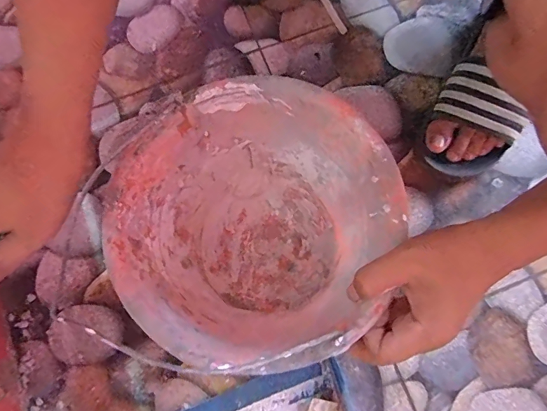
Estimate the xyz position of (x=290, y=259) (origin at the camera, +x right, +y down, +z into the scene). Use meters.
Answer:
(0.020, 0.063, 0.460)

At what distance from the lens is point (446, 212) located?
487mm

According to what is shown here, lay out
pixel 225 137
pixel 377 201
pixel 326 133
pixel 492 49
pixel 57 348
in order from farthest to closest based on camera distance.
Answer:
1. pixel 57 348
2. pixel 225 137
3. pixel 326 133
4. pixel 377 201
5. pixel 492 49

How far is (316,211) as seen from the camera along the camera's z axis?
473mm

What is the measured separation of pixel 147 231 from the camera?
0.362 meters

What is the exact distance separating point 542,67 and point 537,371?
39.8 cm

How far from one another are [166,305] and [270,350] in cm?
10.0

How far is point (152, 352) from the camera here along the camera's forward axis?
0.453 meters

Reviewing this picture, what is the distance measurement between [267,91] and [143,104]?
23.2 centimetres

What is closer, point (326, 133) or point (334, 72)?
point (326, 133)

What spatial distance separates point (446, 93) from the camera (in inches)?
19.14

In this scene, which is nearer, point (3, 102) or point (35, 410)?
point (35, 410)

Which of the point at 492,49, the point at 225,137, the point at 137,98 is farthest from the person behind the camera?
the point at 137,98

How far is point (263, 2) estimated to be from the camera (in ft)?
1.769

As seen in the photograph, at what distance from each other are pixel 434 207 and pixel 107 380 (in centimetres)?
43.6

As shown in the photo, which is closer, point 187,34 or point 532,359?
point 532,359

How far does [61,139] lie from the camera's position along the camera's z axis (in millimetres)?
277

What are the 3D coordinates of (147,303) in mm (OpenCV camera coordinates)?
(-100, 77, 309)

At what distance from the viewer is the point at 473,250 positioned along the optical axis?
27.3 centimetres

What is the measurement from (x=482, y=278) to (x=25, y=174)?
32.6 cm

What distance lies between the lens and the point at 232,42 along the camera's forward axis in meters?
0.530

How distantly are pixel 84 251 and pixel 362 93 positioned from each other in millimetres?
405

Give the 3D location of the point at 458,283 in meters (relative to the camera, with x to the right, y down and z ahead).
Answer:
(0.125, 0.053, 0.268)
